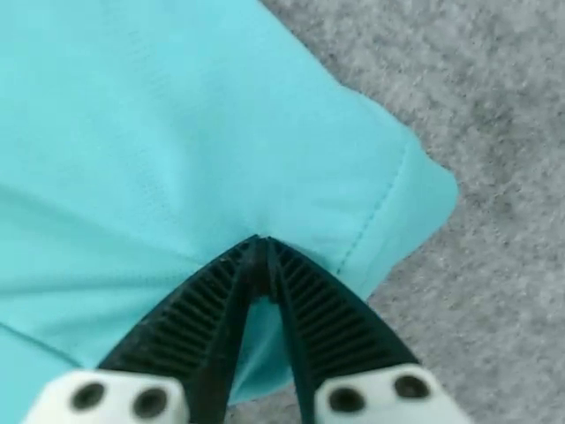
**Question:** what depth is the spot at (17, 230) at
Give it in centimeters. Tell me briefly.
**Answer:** 11.3cm or so.

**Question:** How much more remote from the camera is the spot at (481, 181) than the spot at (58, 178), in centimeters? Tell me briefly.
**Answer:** The spot at (481, 181) is 2.1cm farther back.

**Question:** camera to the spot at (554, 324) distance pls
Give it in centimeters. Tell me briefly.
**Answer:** Looks like 15.9cm.

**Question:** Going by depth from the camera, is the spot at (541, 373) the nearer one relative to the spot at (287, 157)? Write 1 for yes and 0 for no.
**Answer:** 0

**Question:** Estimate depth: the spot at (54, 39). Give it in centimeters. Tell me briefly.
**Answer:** I'd estimate 10.2cm.

